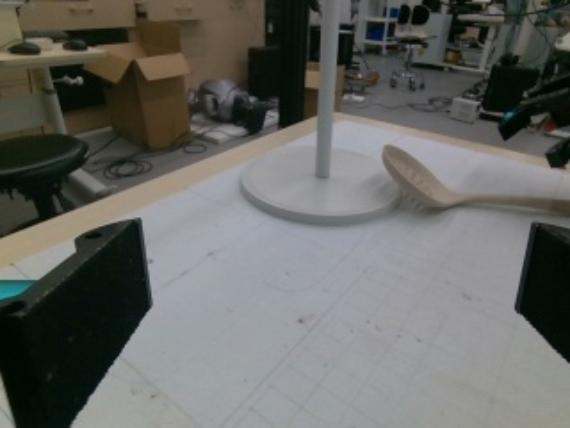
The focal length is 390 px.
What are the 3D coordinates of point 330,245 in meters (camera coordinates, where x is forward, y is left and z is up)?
(0.390, -0.046, -0.031)

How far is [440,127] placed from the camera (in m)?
2.747

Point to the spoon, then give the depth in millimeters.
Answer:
[506,202], 470 millimeters

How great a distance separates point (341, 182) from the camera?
487 millimetres

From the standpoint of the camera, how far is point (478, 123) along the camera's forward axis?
284.7cm

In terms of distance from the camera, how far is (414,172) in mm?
466

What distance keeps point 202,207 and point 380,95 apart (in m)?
3.374

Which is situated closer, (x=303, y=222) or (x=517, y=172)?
(x=303, y=222)

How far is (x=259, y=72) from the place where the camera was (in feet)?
9.931

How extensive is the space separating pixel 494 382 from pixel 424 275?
0.112m

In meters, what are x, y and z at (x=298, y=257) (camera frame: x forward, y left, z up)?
(0.370, -0.013, -0.042)

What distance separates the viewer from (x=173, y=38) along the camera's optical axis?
2223 mm

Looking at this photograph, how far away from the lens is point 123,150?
2251 mm

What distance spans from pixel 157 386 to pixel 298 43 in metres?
1.586

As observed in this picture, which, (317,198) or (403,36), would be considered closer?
(317,198)

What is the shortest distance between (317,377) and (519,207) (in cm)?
35.9

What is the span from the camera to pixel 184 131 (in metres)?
2.362

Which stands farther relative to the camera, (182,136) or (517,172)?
(182,136)
